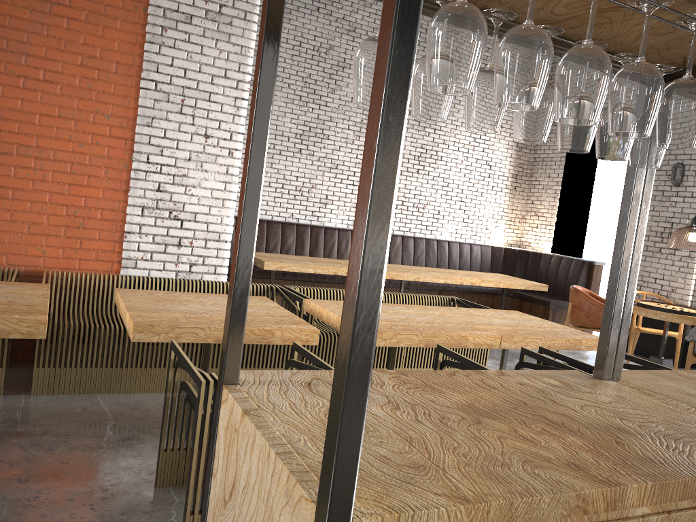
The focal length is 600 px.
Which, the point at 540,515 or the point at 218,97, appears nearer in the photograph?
the point at 540,515

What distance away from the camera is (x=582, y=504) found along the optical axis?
1017 mm

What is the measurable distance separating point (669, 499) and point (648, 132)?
70cm

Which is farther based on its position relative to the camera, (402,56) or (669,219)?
(669,219)

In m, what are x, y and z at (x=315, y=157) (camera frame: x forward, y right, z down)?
(9.02, -0.49, -1.37)

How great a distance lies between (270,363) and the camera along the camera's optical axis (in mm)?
4569

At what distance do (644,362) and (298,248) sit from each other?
17.4ft

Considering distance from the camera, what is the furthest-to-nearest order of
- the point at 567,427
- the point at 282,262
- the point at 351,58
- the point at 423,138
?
the point at 423,138 → the point at 351,58 → the point at 282,262 → the point at 567,427

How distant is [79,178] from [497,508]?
14.0ft

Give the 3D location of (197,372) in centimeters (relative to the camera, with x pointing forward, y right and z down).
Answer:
(242, -61, 50)

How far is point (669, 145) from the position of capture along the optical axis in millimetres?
1320

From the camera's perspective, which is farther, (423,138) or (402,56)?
(423,138)

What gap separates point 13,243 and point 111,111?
1189mm

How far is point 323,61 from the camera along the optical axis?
891cm

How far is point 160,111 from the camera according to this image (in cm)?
463

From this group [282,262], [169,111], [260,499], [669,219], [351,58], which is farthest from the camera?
[351,58]

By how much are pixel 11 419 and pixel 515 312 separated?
3813mm

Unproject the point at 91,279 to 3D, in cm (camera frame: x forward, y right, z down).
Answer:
(444, -189, 23)

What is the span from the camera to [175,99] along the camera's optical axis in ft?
15.3

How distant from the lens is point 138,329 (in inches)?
116

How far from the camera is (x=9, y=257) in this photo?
14.2ft

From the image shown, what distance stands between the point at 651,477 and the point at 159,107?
4.32 meters

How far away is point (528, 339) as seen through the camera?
406cm
